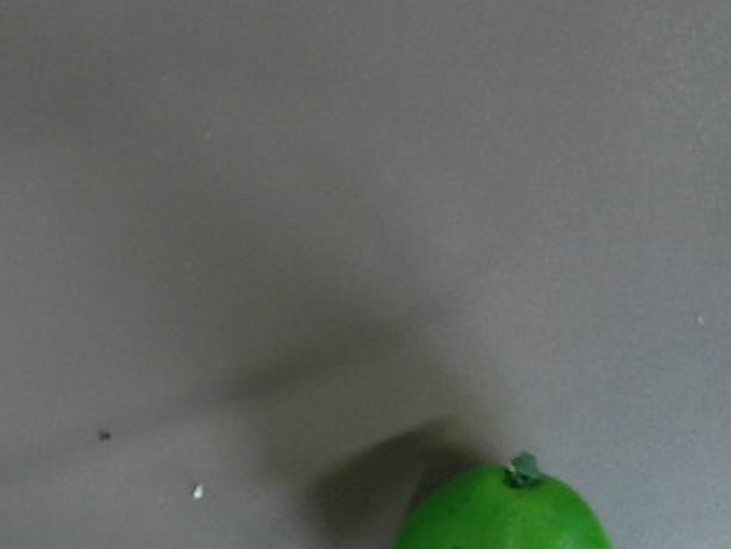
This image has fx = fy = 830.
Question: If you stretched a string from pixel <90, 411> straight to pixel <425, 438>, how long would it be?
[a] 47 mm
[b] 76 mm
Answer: [b] 76 mm

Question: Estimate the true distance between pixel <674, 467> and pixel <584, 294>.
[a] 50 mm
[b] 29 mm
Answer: [a] 50 mm

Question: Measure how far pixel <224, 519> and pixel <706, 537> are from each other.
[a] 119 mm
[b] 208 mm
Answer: [a] 119 mm

